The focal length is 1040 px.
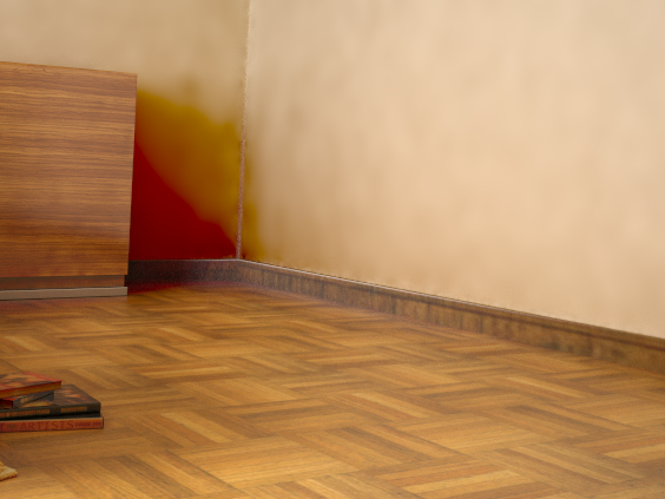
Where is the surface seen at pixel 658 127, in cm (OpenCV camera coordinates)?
(96, -36, 312)

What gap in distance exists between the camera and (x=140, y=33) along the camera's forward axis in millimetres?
4600

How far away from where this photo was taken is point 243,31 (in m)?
4.92

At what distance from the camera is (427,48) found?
12.8 feet

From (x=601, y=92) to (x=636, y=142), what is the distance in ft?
0.66

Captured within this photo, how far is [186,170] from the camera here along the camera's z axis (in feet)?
15.8

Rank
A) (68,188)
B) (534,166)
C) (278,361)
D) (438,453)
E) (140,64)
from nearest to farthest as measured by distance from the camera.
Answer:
(438,453)
(278,361)
(534,166)
(68,188)
(140,64)

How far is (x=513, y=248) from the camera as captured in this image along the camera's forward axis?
3.60 meters

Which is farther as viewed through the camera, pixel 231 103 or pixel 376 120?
pixel 231 103

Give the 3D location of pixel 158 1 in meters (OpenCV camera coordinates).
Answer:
(-0.79, -1.13, 4.64)

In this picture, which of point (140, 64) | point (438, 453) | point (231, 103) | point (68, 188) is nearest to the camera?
point (438, 453)

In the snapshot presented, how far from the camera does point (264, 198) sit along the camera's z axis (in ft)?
15.9

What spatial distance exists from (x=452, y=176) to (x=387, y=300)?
59 cm

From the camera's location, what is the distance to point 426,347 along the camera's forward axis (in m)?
3.36

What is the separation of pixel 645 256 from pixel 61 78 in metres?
2.22

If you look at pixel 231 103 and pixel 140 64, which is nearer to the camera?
pixel 140 64

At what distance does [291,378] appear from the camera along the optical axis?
2.78 meters

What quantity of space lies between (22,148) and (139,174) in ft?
2.76

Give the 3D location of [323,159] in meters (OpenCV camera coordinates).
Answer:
(-0.04, -0.38, 4.46)

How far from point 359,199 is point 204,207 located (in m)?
0.94

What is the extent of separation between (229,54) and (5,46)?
1.10 metres

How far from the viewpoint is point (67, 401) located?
86.5 inches

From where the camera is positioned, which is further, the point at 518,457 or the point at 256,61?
the point at 256,61
